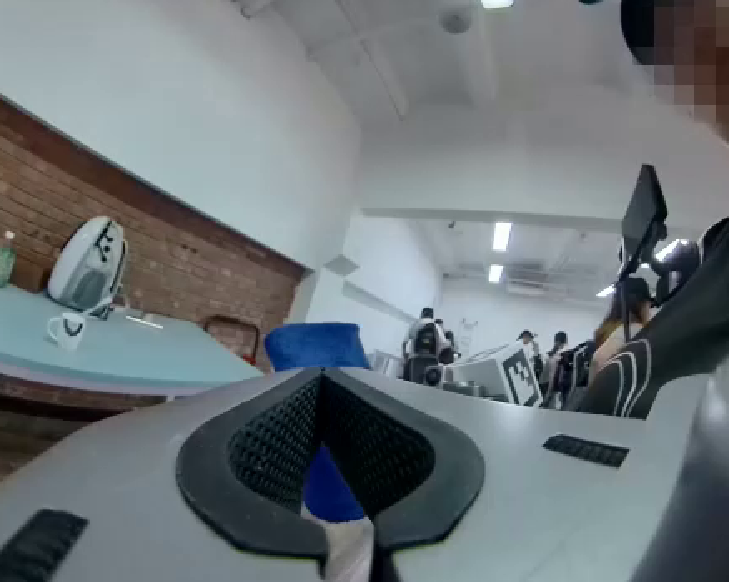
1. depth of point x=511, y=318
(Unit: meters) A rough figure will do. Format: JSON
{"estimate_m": 5.2}
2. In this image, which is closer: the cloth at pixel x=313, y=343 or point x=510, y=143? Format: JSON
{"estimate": "cloth at pixel x=313, y=343"}
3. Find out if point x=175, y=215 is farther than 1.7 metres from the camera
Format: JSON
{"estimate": false}
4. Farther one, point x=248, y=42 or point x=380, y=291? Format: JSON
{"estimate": "point x=380, y=291"}
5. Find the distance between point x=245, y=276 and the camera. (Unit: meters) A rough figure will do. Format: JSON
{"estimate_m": 1.7}
